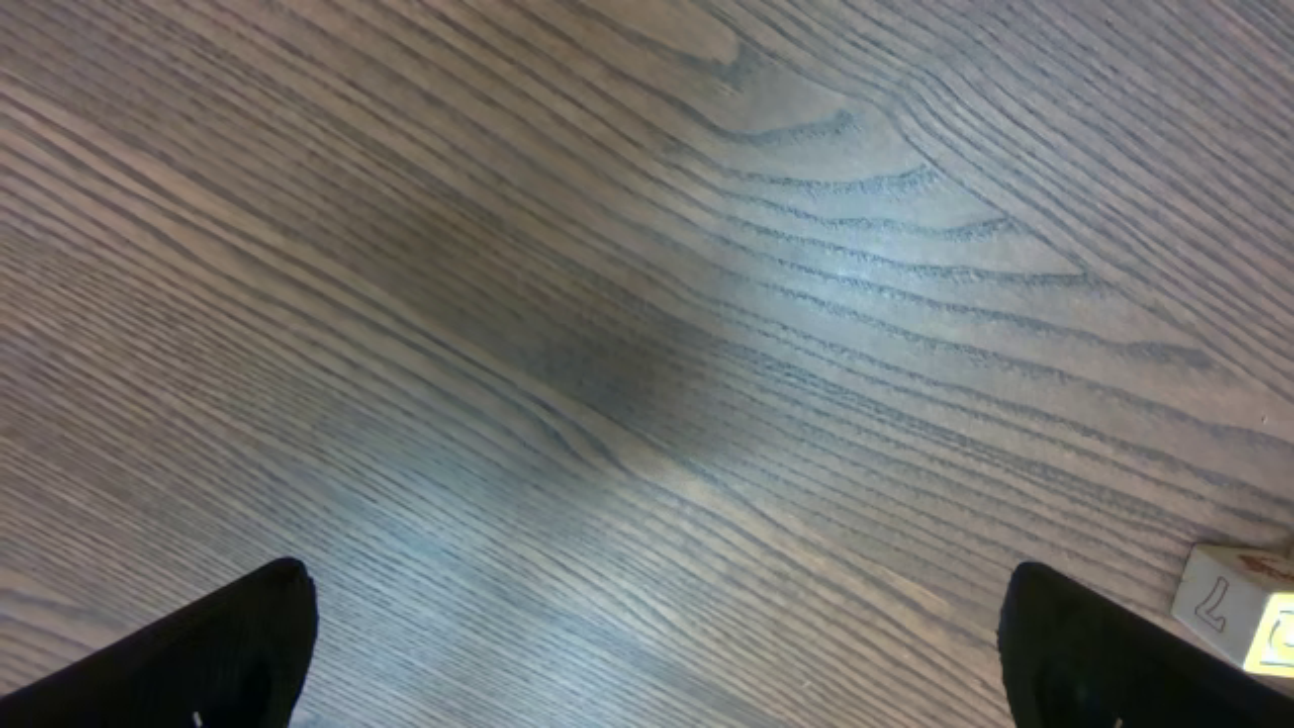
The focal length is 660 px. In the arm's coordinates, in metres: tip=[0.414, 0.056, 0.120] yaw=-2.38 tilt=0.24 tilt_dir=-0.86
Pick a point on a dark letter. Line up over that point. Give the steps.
Dark letter: at (1234, 605)
Spot straight below the gripper: (642, 384)
Offset right in the picture ≈ 0.194 m
Offset up in the picture ≈ -0.068 m
Picture right, in the arm's axes = (cos(yaw), sin(yaw)) = (cos(-2.38), sin(-2.38)) = (-0.724, -0.690)
Picture up, in the arm's axes = (-sin(yaw), cos(yaw)) = (0.690, -0.724)
Move = offset right × picture right + offset up × picture up = 0.194 × (-0.724, -0.690) + (-0.068) × (0.690, -0.724) = (-0.187, -0.085) m
Target = tip + move = (0.414, 0.056) + (-0.187, -0.085) = (0.227, -0.029) m
Length of the move = √((-0.187)² + (-0.085)²) = 0.205 m
Lined up before the move (within 0.02 m)? 0.205 ≥ 0.02, so no
